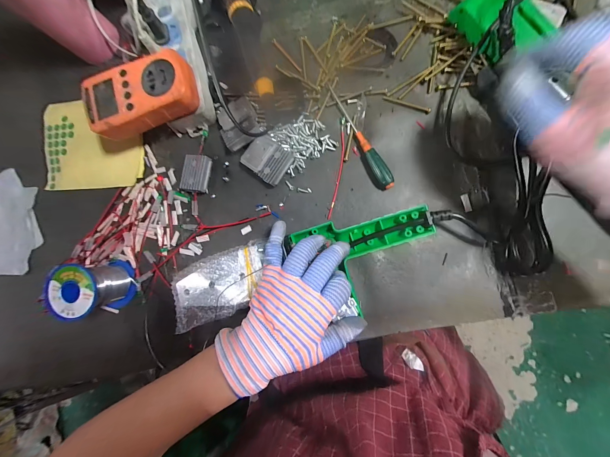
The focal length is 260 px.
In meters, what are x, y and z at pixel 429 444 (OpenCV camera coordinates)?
(0.098, 0.170, 0.204)

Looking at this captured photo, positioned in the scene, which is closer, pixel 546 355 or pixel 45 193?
pixel 45 193

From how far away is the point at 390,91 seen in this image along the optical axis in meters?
0.313

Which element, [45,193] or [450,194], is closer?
[450,194]

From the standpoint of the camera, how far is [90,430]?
0.243 m

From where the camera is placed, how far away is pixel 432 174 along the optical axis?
30.2cm

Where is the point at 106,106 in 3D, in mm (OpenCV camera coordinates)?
(-227, -140, 296)

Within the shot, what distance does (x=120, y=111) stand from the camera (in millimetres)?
292

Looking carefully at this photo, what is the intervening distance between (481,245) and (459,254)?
0.024 metres

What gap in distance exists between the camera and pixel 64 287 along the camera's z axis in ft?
1.021

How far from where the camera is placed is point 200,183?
33.1cm

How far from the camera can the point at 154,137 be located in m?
0.356

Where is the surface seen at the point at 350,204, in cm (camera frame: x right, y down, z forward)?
(5.6, -3.0, 31.6)

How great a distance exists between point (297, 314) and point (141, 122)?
28.2cm

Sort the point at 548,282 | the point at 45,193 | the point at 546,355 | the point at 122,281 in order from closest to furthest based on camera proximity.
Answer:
the point at 548,282
the point at 122,281
the point at 45,193
the point at 546,355

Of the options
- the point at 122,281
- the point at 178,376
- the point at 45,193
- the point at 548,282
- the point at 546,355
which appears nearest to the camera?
the point at 178,376

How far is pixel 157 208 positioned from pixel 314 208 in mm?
215

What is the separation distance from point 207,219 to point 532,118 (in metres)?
0.339

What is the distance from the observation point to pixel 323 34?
32.8cm

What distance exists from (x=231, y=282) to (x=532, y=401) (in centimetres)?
127.7

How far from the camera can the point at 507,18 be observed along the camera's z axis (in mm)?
243

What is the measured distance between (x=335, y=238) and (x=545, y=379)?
119.7 centimetres

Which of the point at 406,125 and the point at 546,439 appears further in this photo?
the point at 546,439
